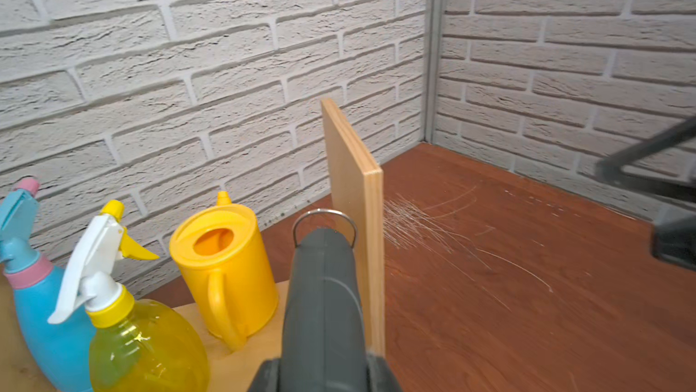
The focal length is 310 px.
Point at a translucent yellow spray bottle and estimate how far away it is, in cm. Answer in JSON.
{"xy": [149, 363], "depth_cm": 26.2}
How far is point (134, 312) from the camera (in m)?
0.260
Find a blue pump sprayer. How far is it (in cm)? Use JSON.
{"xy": [57, 344], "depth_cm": 29.4}
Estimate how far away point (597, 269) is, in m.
0.462
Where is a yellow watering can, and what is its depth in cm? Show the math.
Pixel: (213, 237)
Endpoints: (201, 211), (259, 329)
Span in pixels = √((259 - 201)² + (329 - 211)²) = 131 px
Actual span ≈ 14.2 cm
Depth = focal length · actual span / span in pixels = 310 · 14.2 / 131 = 33.6 cm
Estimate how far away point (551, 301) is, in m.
0.431
